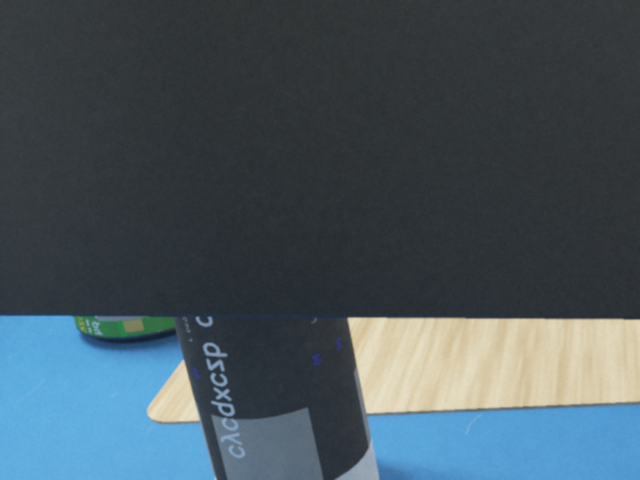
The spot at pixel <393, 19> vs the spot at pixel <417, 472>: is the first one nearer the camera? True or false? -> true
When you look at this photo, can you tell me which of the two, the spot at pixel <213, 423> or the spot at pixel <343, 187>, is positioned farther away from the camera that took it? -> the spot at pixel <213, 423>
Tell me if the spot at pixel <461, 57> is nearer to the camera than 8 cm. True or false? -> false
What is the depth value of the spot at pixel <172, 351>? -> 43 cm
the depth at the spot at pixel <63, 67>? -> 19 cm
